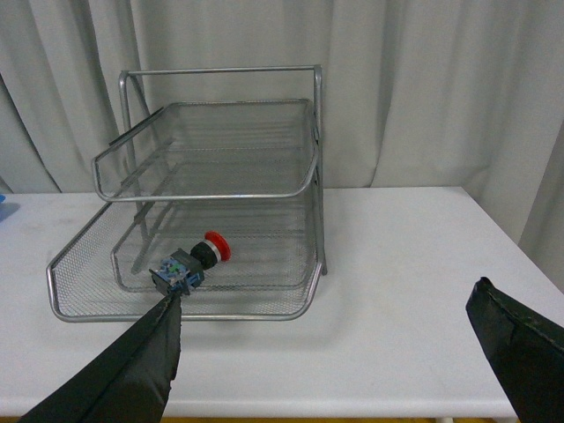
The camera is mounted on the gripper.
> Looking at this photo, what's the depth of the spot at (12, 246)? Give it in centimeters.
59.3 centimeters.
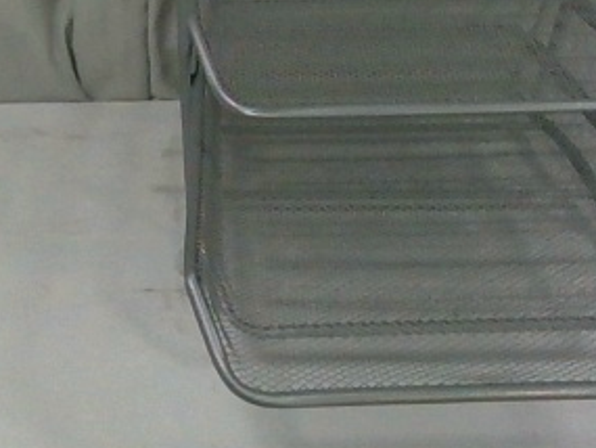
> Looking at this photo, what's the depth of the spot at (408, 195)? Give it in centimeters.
62.2 centimeters.
